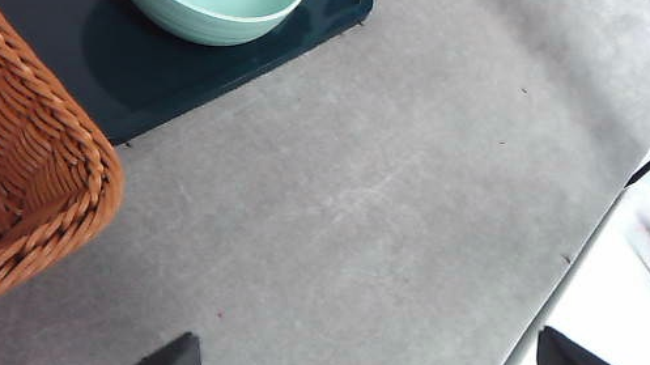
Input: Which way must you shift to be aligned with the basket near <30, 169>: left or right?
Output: left
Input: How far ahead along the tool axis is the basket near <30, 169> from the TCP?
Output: 163 millimetres
